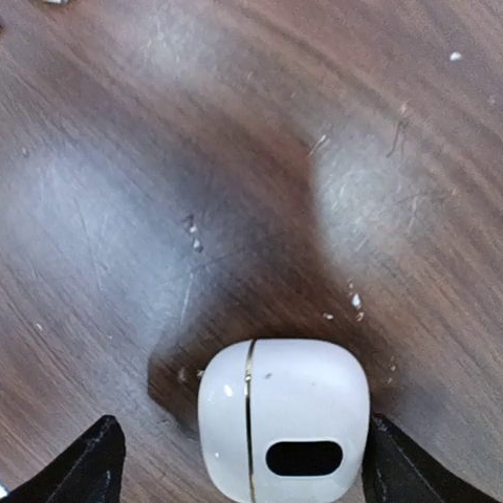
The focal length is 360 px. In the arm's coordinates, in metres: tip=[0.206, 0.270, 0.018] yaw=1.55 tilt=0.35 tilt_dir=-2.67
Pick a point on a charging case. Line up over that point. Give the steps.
Charging case: pixel (284, 402)
Spot straight below the gripper: (242, 439)
Offset right in the image: about 0.012 m
Offset up in the image: about 0.020 m
Image right, in the arm's axes = (cos(yaw), sin(yaw)) = (cos(1.55), sin(1.55)) = (0.021, 1.000)
Image up, in the arm's axes = (-sin(yaw), cos(yaw)) = (-1.000, 0.021)
Move = offset right * image right + offset up * image up = 0.012 * (0.021, 1.000) + 0.020 * (-1.000, 0.021) = (-0.020, 0.012) m
New position = tip + move = (0.206, 0.270) + (-0.020, 0.012) = (0.186, 0.282) m
Distance to move = sqrt((-0.020)^2 + 0.012^2) = 0.023 m
Lined up before moving (within 0.02 m)? 0.023 >= 0.02, so no
